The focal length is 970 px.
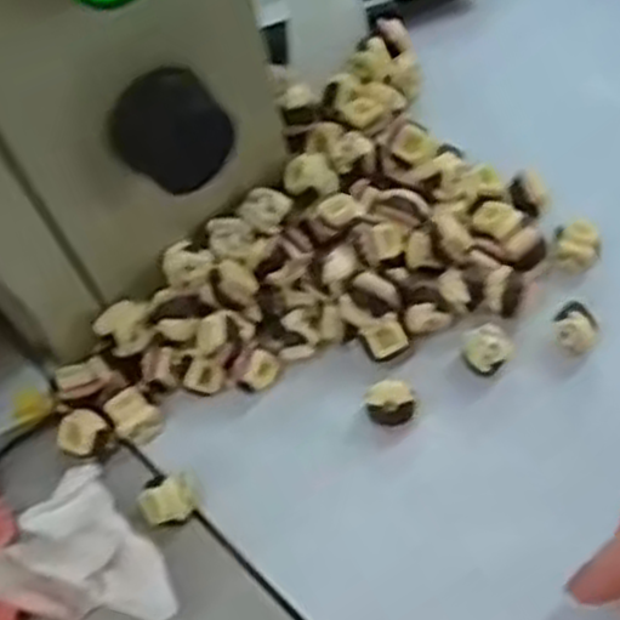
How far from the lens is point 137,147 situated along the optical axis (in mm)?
274

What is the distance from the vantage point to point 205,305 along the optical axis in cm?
32.2

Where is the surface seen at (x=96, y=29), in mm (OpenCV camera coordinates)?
(-52, -69, 253)

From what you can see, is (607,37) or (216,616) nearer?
(216,616)

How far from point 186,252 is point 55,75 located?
0.082m

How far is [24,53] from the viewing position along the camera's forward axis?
244 millimetres

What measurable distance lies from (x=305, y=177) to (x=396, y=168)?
0.034 metres

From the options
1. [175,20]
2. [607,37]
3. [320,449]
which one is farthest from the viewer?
[607,37]

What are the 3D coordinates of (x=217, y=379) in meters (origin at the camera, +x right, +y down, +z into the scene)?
(-0.030, 0.023, 0.322)

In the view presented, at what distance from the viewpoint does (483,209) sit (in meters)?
0.342

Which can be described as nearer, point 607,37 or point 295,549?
point 295,549

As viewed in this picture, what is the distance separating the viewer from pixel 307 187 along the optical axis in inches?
13.26

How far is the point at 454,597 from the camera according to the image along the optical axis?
0.921ft

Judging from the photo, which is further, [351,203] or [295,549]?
[351,203]

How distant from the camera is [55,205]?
0.919ft

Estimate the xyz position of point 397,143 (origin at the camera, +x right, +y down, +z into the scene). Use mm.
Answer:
(31, -57, 341)

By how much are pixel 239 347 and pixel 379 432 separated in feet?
0.171

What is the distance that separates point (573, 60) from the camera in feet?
1.257

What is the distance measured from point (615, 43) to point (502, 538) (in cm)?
20.6

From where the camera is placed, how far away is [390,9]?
1.272 feet

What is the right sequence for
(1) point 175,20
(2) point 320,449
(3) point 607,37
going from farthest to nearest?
(3) point 607,37
(2) point 320,449
(1) point 175,20

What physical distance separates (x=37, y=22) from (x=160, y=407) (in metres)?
0.133

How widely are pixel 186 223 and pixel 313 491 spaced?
97mm
